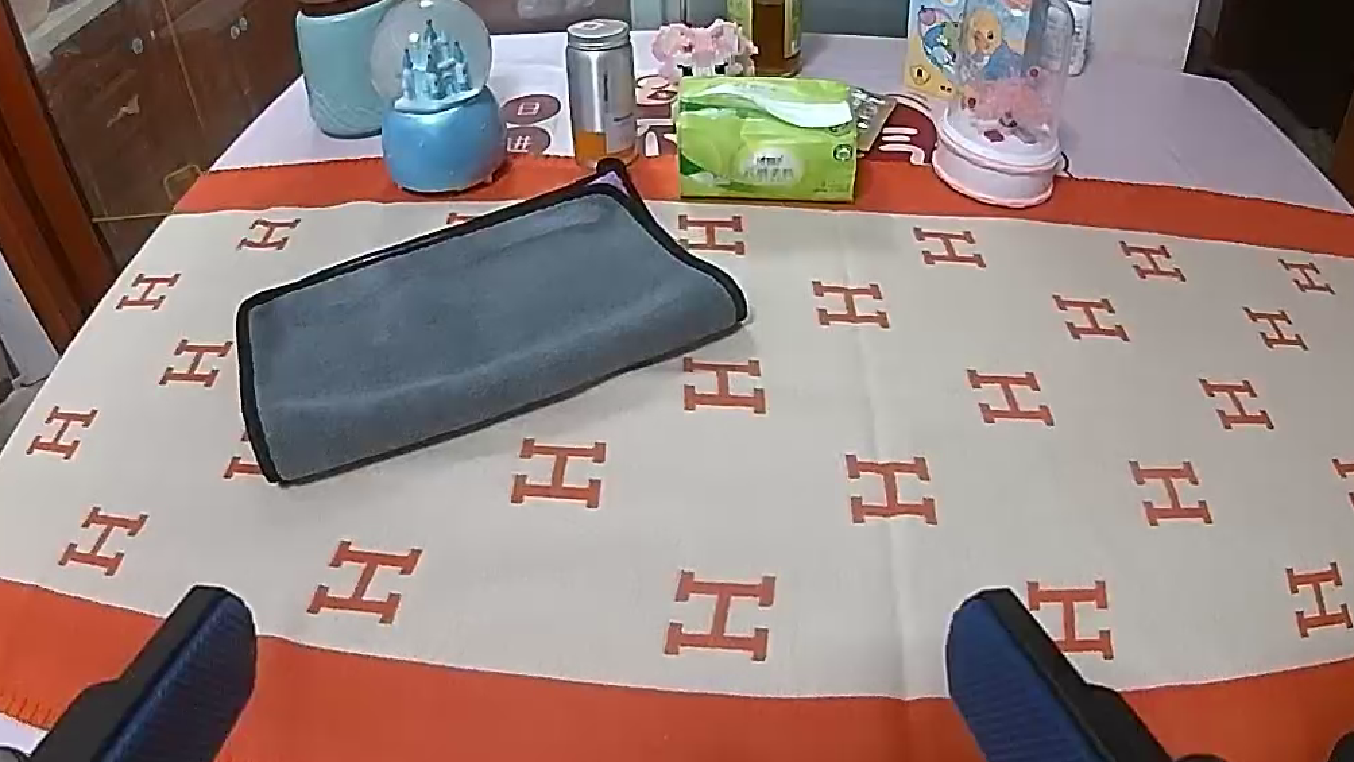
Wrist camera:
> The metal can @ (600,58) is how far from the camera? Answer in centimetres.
about 60.5 centimetres
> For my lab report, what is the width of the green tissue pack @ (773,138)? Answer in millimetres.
about 132 millimetres
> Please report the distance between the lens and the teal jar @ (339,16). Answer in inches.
about 26.1 inches
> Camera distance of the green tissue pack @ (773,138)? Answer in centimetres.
about 57.3 centimetres
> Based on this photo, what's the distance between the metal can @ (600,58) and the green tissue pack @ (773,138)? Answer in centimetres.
about 14.6 centimetres
